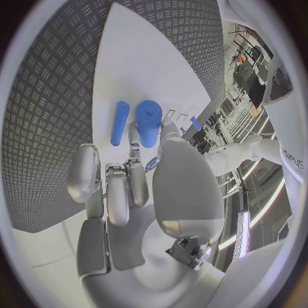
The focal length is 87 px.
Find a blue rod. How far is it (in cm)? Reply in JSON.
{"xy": [119, 124], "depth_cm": 9.5}
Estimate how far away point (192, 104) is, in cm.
19.5
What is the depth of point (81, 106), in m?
0.06
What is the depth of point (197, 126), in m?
0.24
